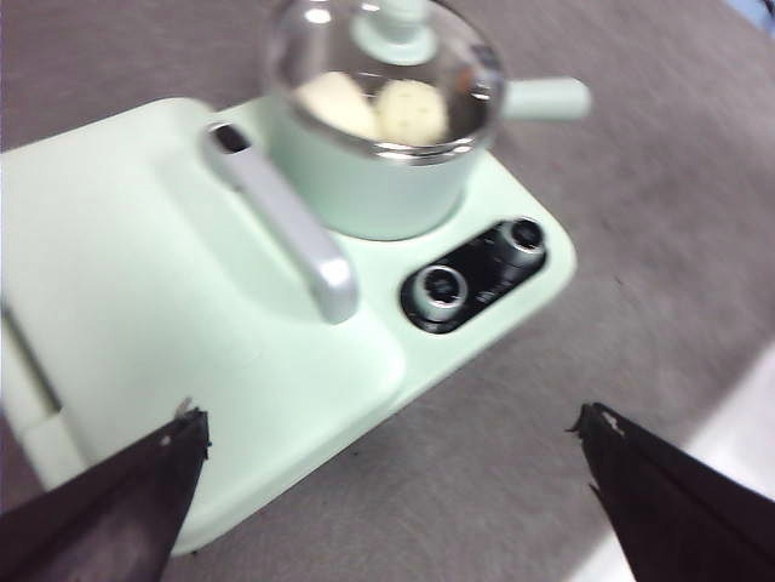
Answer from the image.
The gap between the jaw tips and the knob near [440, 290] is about 0.24 m.
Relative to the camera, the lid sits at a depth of 0.35 m.
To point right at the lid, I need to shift 0.01 m right and 0.07 m up.
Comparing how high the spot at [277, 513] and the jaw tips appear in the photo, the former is lower.
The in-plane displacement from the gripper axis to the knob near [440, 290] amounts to 0.03 m right and 0.05 m down.
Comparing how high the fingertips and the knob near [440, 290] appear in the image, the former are lower.
